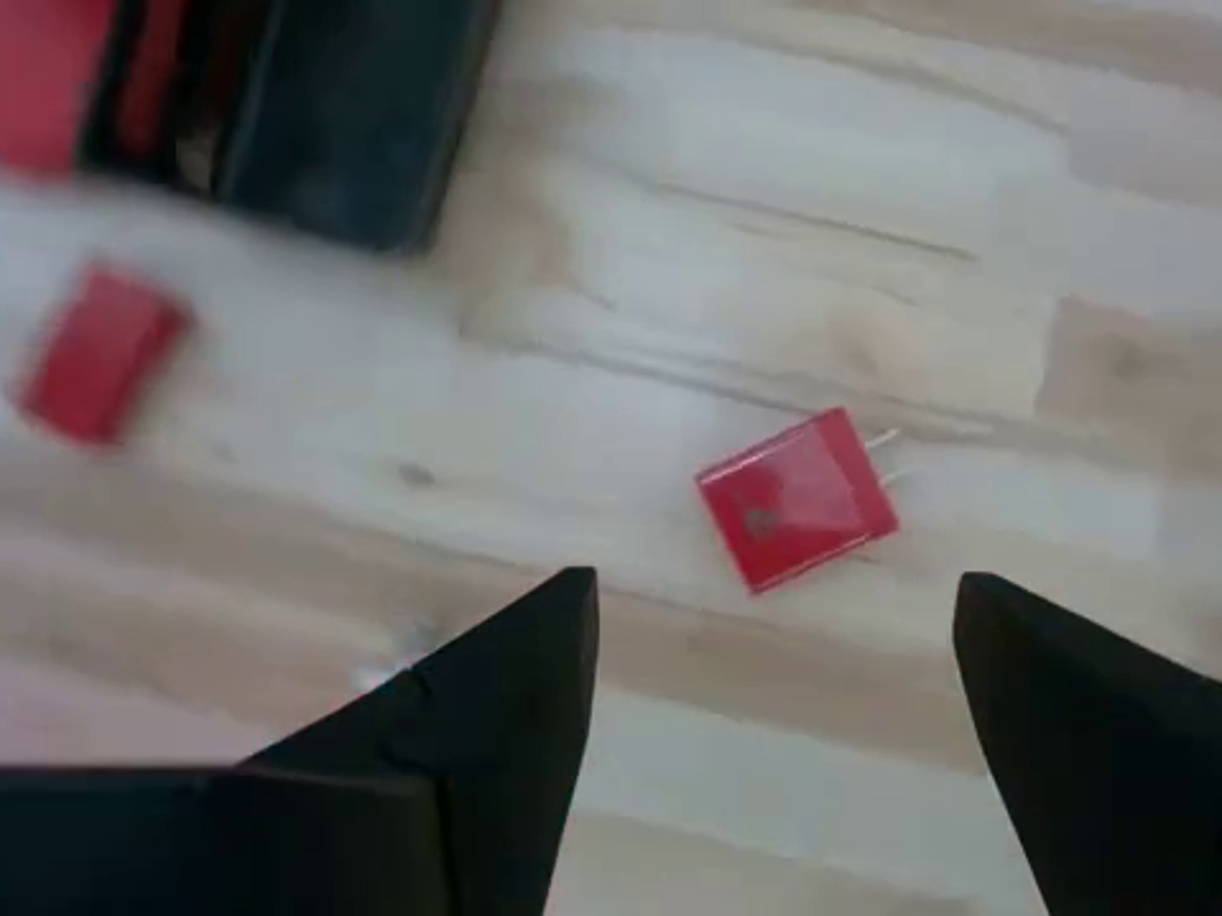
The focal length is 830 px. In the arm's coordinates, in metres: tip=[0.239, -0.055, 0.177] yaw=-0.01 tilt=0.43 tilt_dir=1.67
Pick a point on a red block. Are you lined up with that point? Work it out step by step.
Red block: at (797, 498)
Where the gripper would land: (760, 556)
Gap right in the image ≈ 0.013 m
Gap up in the image ≈ 0.019 m
Image right, in the arm's axes = (cos(yaw), sin(yaw)) = (cos(-0.01), sin(-0.01)) = (1.000, -0.010)
Image up, in the arm's axes = (-sin(yaw), cos(yaw)) = (0.010, 1.000)
Move = gap right × image right + gap up × image up = 0.013 × (1.000, -0.010) + 0.019 × (0.010, 1.000) = (0.013, 0.019) m
Goal = tip + move = (0.239, -0.055) + (0.013, 0.019) = (0.252, -0.036) m
Distance to move = √(0.013² + 0.019²) = 0.023 m
Lined up (within 0.02 m)? 0.023 ≥ 0.02, so no
